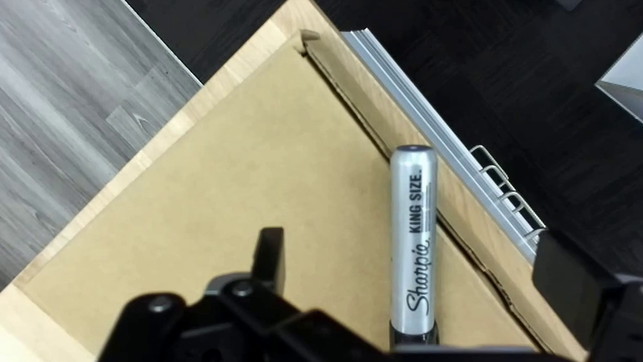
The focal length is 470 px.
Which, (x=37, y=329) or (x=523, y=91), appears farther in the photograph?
(x=523, y=91)

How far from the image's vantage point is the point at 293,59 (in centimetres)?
21.5

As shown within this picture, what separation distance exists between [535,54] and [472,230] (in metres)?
0.908

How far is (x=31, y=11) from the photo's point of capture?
1.186 meters

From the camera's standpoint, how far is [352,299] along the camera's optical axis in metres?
0.246

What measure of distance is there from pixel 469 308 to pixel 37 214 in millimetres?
1453

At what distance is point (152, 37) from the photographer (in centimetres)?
116.8

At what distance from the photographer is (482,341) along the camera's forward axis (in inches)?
9.65

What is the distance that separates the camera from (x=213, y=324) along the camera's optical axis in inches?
4.33

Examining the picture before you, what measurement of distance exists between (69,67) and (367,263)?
1236 millimetres

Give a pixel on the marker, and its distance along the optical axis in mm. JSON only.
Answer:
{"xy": [413, 241], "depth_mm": 215}

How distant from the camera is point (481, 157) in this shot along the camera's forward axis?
104.0 cm

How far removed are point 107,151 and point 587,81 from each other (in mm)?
1216

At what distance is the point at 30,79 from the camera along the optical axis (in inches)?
48.94

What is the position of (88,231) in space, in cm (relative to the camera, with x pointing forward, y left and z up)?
(25.0, 12.5, -2.7)

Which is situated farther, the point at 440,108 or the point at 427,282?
the point at 440,108

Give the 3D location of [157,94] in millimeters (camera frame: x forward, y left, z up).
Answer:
(1212, 422, 222)

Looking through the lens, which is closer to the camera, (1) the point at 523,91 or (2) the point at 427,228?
(2) the point at 427,228
